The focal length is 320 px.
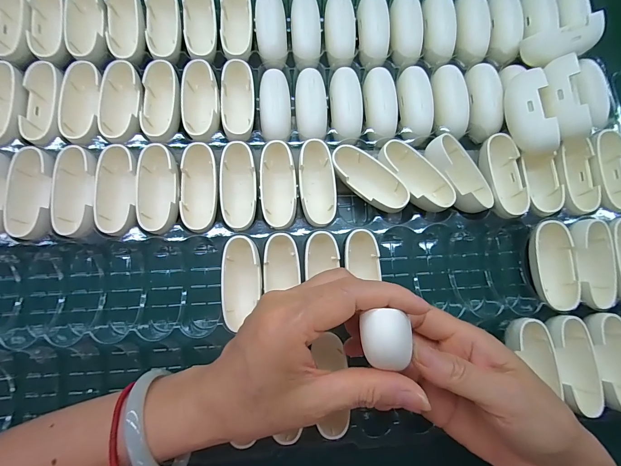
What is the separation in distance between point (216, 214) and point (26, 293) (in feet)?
0.54

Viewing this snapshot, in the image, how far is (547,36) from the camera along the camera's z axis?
10.57 inches

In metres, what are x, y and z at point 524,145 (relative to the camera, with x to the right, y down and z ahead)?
(0.174, -0.071, 0.260)

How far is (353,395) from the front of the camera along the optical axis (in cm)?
15.8

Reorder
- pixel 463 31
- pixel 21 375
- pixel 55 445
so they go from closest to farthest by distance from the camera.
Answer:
pixel 55 445, pixel 21 375, pixel 463 31

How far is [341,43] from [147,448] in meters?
0.33

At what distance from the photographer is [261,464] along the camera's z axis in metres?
0.28

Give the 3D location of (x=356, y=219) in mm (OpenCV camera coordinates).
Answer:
(39, -12, 275)

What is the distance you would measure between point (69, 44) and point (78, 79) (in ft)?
0.10

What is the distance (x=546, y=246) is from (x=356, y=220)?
0.16m

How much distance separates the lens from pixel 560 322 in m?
0.24

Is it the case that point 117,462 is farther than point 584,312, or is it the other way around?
point 584,312

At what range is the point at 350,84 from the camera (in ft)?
0.88

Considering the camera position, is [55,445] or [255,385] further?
[55,445]

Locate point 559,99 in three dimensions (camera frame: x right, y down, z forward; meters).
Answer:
(0.198, -0.106, 0.254)

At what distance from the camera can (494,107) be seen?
10.73 inches

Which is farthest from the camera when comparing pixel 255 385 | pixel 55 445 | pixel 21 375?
pixel 21 375

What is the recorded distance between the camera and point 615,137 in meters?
0.27

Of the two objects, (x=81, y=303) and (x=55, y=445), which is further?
(x=81, y=303)

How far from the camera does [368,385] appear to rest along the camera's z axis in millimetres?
160

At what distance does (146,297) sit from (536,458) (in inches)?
11.02

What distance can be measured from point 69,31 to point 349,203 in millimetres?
282

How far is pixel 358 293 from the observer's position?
15.2 centimetres
